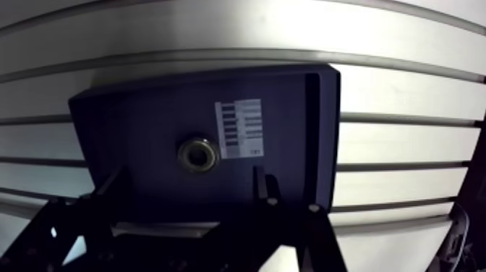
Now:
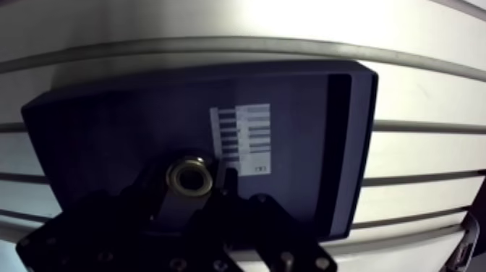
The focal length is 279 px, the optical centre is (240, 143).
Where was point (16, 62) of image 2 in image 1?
[60, 65]
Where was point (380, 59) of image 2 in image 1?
[353, 62]
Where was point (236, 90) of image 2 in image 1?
[235, 88]
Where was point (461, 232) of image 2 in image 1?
[449, 222]
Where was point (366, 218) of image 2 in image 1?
[350, 201]
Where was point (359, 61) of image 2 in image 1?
[332, 64]
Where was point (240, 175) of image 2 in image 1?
[239, 157]
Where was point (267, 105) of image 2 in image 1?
[259, 100]
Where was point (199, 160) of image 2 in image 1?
[205, 141]
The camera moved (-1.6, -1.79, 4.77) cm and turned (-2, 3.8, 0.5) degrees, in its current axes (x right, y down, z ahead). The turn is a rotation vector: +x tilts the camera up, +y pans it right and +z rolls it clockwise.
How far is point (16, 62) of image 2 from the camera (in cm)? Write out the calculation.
Match in image 1: (60, 65)
Lens distortion: too large to triangulate
Estimated depth ≈ 14.8 cm
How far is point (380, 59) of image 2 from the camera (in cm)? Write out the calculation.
Match in image 1: (353, 62)
Lens distortion: too large to triangulate
Estimated depth ≈ 16.1 cm
